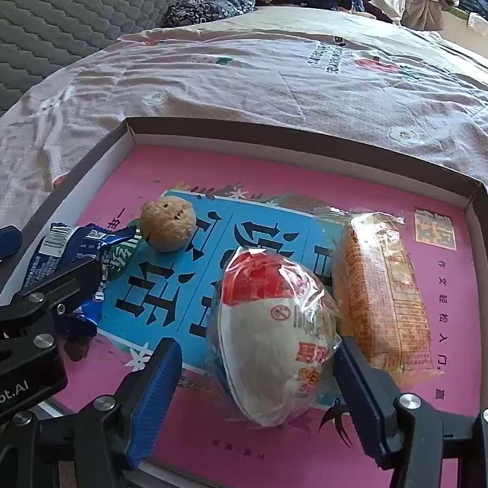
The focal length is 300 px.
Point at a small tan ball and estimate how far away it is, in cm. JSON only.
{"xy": [168, 219], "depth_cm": 15.0}
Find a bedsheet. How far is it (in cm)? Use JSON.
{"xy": [331, 73], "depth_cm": 31.1}
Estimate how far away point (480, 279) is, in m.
0.147
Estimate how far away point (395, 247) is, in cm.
13.5
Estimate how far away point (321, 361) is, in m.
0.100
